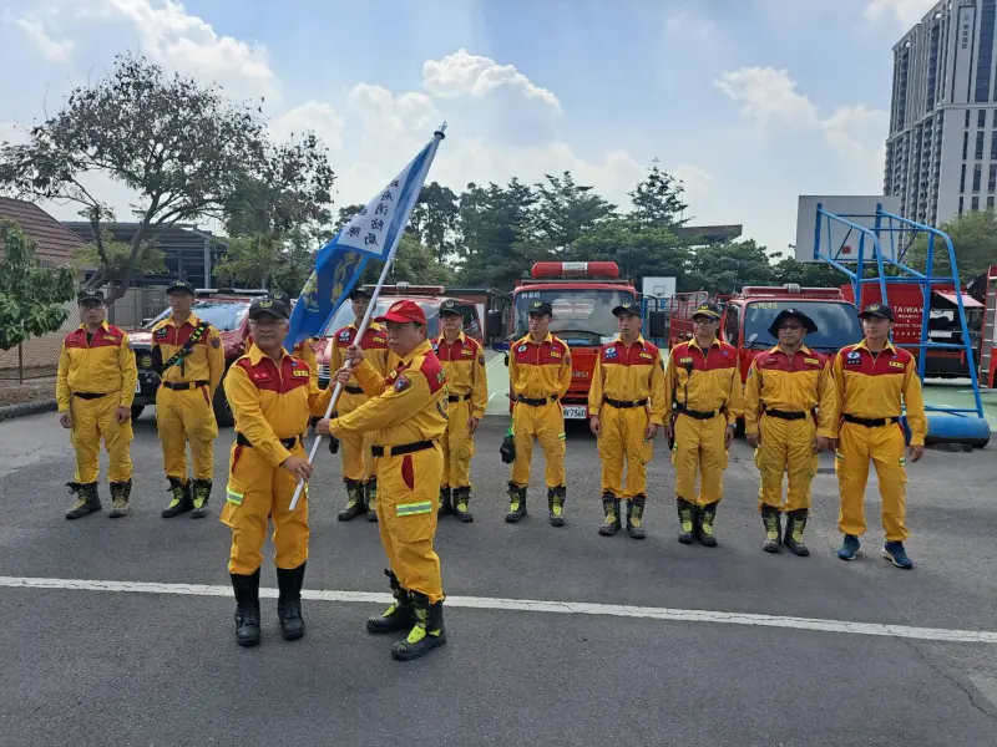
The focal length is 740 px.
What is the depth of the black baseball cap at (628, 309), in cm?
607.8
